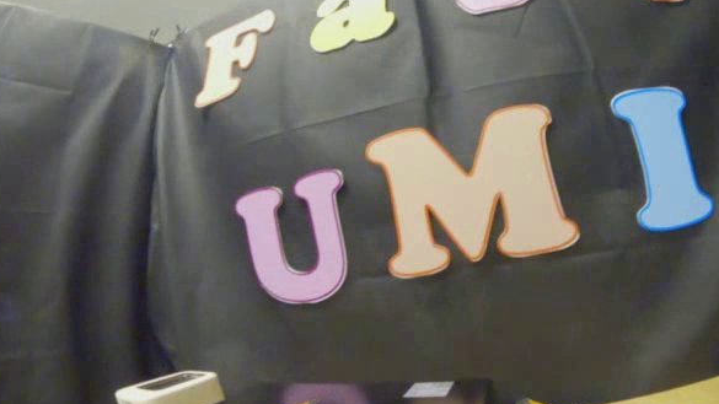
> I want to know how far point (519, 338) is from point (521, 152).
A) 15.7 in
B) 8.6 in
A
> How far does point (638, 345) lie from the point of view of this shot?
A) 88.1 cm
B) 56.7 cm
B
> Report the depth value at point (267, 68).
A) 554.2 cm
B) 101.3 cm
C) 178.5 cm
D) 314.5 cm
B
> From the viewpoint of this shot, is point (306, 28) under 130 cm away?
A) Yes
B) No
A
